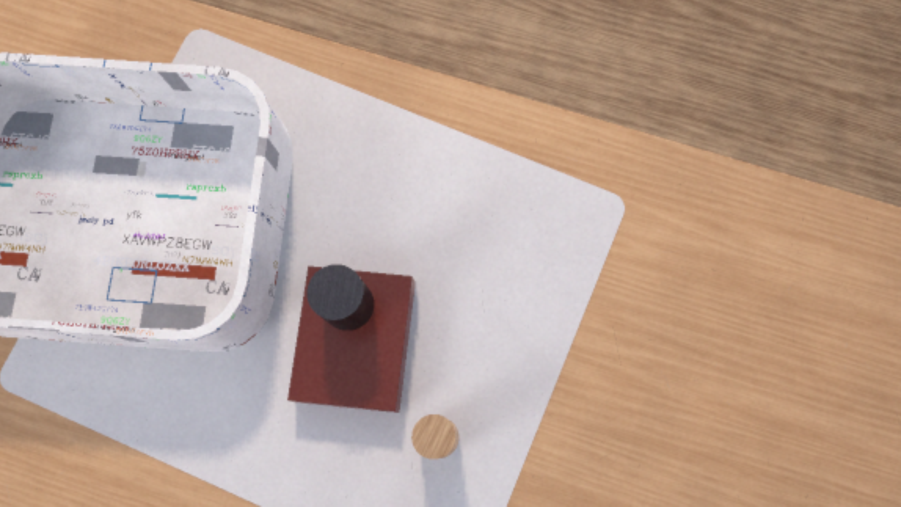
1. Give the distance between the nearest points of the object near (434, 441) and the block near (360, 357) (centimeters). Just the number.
2.3
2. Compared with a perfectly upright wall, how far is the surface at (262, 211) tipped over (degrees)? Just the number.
2
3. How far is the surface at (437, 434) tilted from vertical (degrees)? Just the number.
90
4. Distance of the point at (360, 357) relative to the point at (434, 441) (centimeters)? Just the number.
10.2
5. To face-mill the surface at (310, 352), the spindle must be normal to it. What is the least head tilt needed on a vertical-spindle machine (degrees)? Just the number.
0
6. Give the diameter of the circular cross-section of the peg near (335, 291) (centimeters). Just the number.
4.4
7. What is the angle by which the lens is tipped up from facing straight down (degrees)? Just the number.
13
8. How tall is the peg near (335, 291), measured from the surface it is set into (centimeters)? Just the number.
6.5
